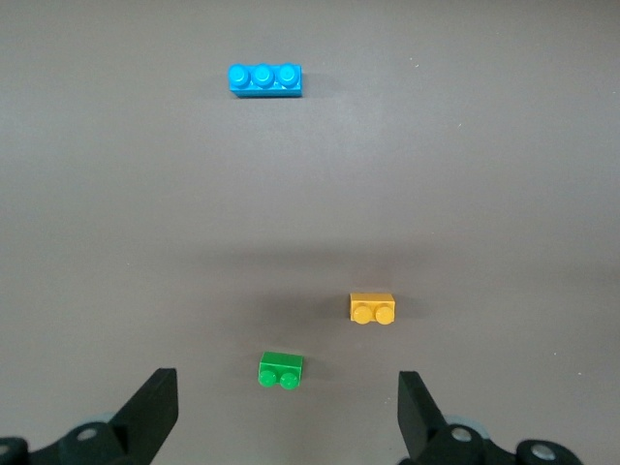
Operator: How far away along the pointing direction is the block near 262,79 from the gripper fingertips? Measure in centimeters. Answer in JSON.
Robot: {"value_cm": 33.8}
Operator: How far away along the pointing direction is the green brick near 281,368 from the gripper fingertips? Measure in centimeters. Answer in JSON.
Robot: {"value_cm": 37.9}
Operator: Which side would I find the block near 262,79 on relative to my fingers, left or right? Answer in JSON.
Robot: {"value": "left"}
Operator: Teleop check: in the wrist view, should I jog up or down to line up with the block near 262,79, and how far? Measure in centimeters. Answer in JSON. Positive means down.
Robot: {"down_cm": -23.5}
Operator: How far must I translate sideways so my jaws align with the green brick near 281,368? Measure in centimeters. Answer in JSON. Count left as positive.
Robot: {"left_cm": 3.7}
